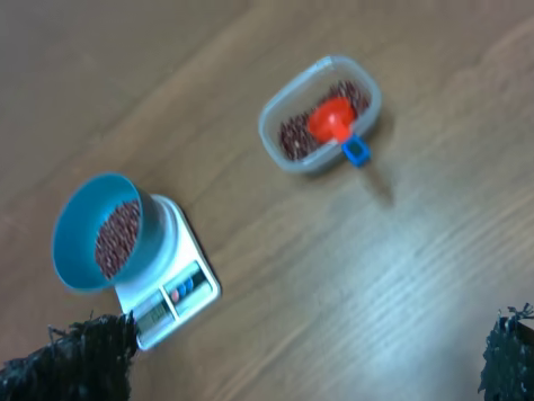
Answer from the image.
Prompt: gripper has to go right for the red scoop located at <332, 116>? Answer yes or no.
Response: yes

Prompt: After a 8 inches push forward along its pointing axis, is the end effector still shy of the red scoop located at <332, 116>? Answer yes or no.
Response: yes

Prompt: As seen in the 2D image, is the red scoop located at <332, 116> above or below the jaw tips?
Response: above

